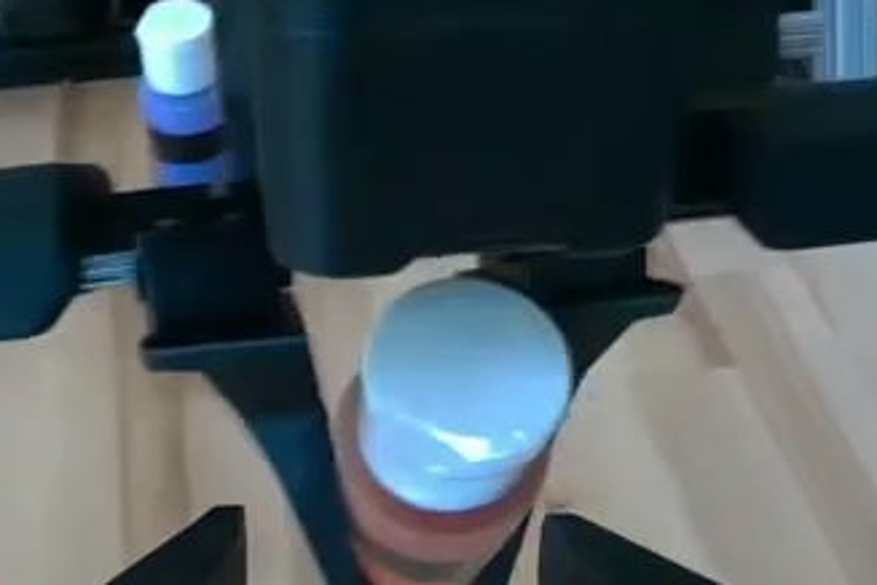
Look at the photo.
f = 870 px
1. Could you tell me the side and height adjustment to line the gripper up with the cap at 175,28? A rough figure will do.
Adjust 6 cm left and 7 cm up.
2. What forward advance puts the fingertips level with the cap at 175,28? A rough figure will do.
Roughly 22 cm ahead of the tips.
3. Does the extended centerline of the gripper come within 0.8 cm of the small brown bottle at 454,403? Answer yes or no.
no
